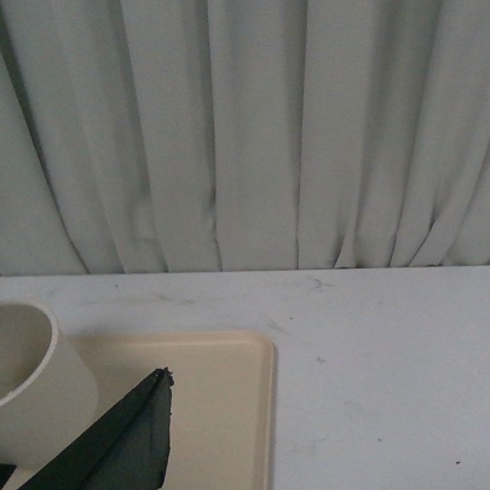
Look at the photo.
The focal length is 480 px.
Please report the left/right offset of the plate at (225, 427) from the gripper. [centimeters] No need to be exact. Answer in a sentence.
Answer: To line the gripper up with the plate at (225, 427), it needs to move 8 cm to the left.
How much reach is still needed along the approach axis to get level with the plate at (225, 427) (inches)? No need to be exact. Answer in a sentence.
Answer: The forward offset of the plate at (225, 427) from the gripper's fingertips along the gripper's pointing direction is 8 in.
